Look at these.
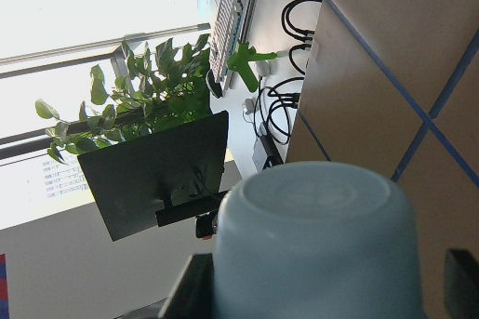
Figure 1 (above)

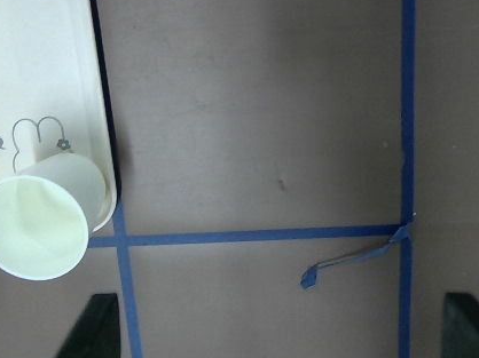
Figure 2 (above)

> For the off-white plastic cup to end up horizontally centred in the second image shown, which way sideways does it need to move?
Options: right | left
right
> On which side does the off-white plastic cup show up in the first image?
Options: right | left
right
